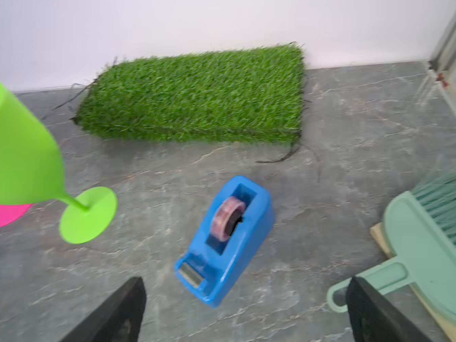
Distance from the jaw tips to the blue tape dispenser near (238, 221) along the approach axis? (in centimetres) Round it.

About 12 cm.

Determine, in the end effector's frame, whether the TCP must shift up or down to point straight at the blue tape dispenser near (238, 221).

Down.

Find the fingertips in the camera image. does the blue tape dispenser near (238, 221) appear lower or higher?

Higher.

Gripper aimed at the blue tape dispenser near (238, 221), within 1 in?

No.

